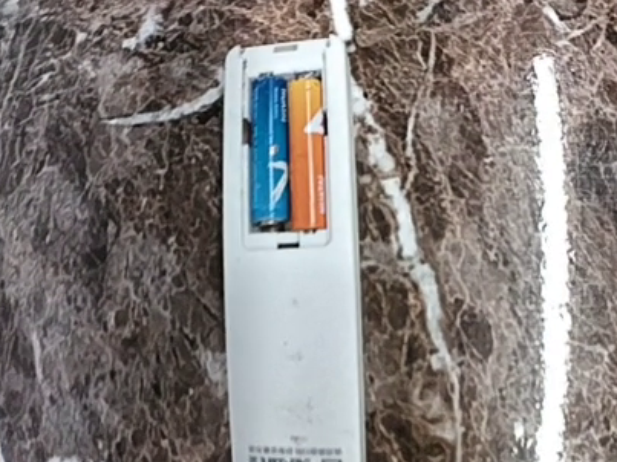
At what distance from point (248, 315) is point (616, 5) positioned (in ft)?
0.520

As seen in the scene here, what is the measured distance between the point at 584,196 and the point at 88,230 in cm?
16.2

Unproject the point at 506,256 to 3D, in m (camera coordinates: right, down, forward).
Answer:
(0.058, 0.007, 0.146)

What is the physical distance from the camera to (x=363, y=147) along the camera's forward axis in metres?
0.158

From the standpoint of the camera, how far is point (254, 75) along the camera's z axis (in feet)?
0.482

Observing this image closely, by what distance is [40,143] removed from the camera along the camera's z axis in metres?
0.181

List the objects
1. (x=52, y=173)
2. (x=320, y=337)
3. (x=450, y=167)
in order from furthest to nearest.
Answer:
(x=52, y=173), (x=450, y=167), (x=320, y=337)

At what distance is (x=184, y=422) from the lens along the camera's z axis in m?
0.156

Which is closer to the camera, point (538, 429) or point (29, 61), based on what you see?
point (538, 429)

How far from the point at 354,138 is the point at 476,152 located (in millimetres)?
39

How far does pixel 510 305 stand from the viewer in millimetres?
144

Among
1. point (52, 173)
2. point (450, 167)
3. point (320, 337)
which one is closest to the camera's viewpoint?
point (320, 337)

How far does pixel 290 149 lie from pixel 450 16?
72 millimetres

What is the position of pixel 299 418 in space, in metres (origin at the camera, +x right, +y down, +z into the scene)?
(-0.003, 0.048, 0.129)

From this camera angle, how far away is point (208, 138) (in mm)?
167

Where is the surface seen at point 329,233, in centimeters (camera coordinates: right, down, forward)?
(0.6, 0.1, 13.6)

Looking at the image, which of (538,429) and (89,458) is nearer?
(538,429)

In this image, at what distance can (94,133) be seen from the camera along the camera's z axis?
0.578 feet

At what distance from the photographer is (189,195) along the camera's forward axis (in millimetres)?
166

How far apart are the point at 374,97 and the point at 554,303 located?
0.273 feet

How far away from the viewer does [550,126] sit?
148 millimetres

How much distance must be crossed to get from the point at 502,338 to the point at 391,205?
5.1cm
